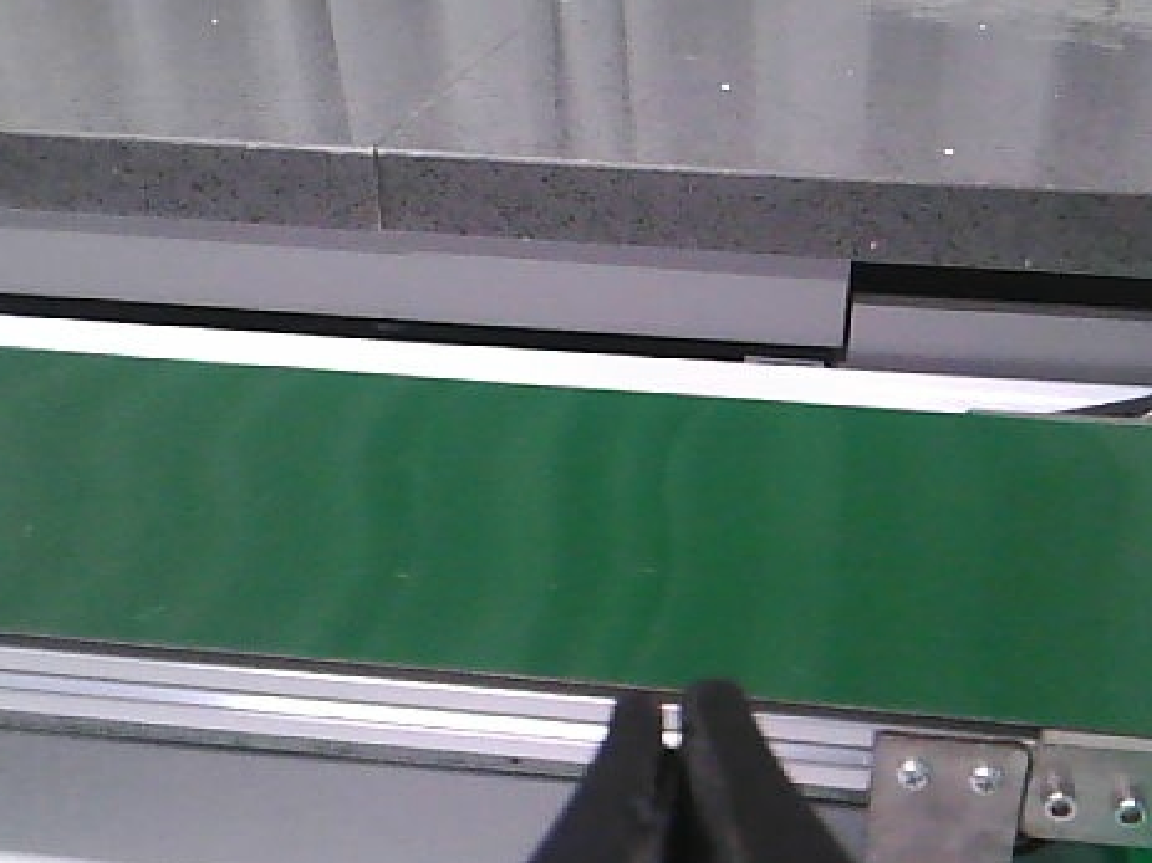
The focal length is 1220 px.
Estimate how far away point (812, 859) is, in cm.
8.2
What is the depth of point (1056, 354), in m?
0.59
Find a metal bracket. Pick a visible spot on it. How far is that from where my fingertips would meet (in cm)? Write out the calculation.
Where the fingertips would meet: at (700, 784), depth ≈ 11.7 cm
Metal bracket: at (951, 836), depth ≈ 28.1 cm
Forward = object depth − fingertip depth = 28.1 − 11.7 = 16.4 cm
Right of the fingertips ≈ 6.2 cm
Down from the fingertips ≈ 5.7 cm
Straight-line distance = √(forward² + right² + down²) = √(16.4² + 6.2² + 5.7²) = 18.4 cm
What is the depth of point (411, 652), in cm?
28.9
